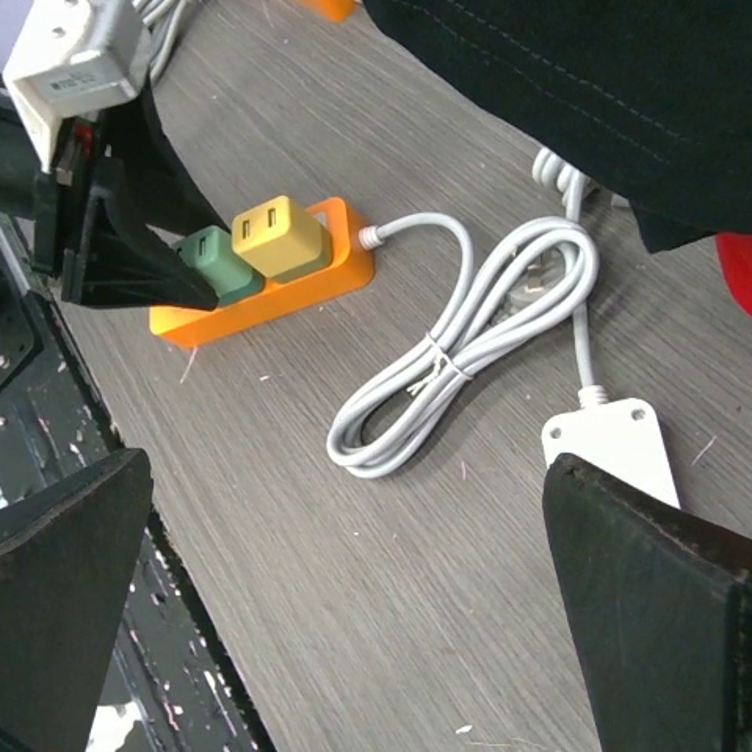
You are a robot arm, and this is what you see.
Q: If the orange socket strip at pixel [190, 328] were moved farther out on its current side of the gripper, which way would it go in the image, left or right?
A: Left
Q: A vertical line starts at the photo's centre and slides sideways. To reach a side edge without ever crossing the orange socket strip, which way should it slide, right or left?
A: Right
